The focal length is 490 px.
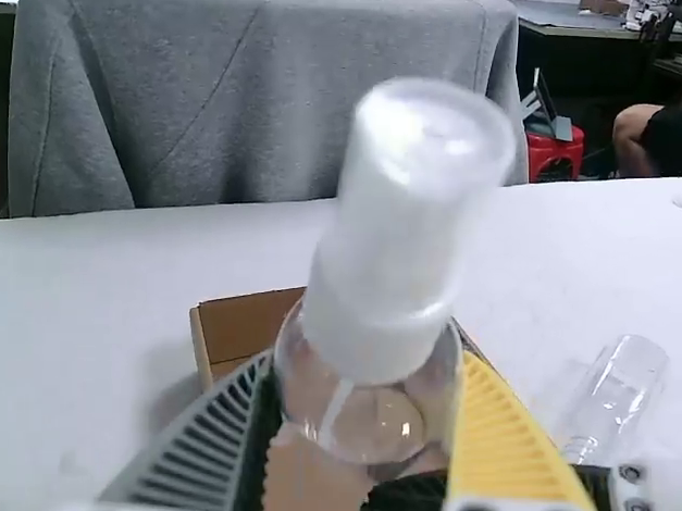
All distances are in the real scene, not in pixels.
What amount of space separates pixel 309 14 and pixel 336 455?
38.1cm

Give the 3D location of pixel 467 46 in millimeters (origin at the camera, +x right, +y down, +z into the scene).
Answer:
(116, -193, 459)

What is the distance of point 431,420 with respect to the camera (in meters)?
0.098

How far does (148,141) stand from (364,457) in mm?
399

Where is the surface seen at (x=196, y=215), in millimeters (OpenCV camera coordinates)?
(-120, -33, 405)

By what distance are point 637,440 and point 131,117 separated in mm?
438

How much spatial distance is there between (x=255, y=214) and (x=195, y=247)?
0.063 m

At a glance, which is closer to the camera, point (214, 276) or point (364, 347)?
point (364, 347)

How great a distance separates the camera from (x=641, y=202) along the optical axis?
52.1 centimetres

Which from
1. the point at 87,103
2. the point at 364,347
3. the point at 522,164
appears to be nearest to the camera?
the point at 364,347

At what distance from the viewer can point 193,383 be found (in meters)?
0.287

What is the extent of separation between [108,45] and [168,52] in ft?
0.143

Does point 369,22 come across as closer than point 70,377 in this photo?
No

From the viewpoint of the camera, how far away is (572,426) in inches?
11.95

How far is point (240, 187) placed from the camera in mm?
461

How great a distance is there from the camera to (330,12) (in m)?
0.403

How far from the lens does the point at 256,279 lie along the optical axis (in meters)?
0.358

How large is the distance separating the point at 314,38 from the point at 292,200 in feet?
0.471

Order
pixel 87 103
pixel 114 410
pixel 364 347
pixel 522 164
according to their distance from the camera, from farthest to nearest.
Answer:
pixel 522 164 > pixel 87 103 > pixel 114 410 > pixel 364 347

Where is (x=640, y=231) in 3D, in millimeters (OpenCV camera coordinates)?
(285, -23, 480)

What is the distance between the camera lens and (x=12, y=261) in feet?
1.106

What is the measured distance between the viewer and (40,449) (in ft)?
0.805

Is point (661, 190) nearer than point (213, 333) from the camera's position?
No
